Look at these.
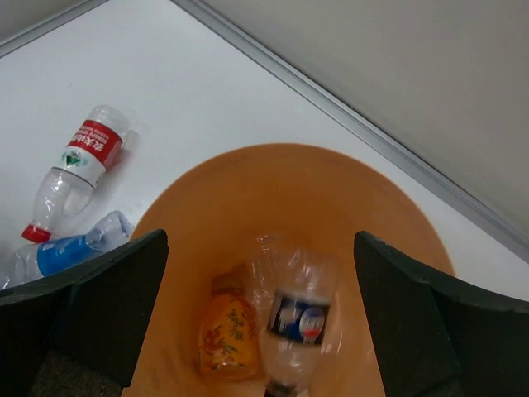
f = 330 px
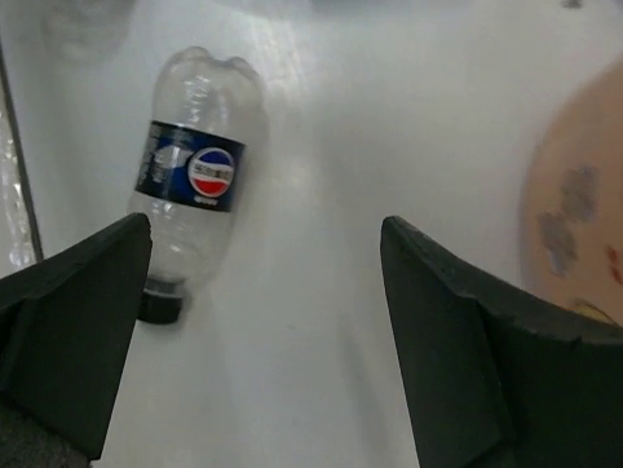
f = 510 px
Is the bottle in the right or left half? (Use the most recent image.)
Left

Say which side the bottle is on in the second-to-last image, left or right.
Left

